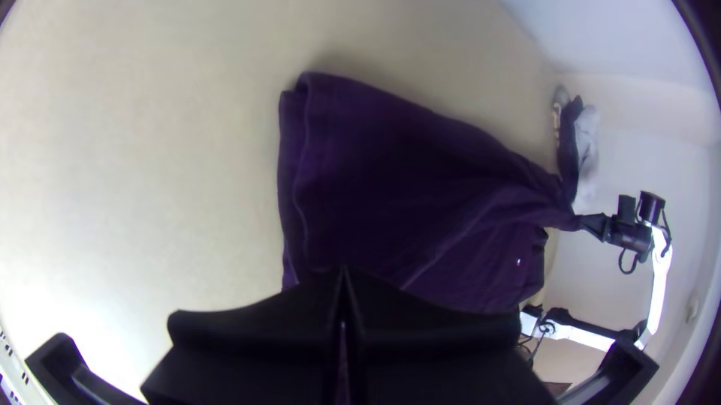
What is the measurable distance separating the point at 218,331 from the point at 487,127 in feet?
1.134

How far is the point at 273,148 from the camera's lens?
0.163 metres

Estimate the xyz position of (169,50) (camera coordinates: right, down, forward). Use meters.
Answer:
(-0.110, -0.100, 0.114)

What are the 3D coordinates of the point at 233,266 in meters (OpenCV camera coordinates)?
(-0.074, 0.040, 0.162)

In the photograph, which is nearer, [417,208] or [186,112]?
[186,112]

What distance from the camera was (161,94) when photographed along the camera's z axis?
11.9 centimetres

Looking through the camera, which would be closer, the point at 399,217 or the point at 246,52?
the point at 246,52

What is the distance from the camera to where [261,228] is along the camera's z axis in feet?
0.553

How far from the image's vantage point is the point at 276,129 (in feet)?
0.531

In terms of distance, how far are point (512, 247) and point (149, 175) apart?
467 mm

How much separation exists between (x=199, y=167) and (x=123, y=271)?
90mm

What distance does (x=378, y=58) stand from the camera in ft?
0.622

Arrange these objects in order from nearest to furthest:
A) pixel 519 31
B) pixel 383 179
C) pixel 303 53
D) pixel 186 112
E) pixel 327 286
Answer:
pixel 327 286 → pixel 186 112 → pixel 303 53 → pixel 383 179 → pixel 519 31

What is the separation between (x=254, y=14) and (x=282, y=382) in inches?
7.78

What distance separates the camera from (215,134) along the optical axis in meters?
0.143

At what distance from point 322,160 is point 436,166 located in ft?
0.370

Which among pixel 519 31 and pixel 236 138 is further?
pixel 519 31

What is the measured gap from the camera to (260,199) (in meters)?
0.165

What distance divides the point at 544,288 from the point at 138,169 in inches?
39.93

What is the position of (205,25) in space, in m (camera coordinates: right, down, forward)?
(-0.090, -0.120, 0.121)

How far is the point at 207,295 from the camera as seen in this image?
0.155m

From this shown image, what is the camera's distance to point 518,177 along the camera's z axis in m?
0.279

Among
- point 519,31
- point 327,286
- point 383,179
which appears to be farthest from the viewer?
point 519,31
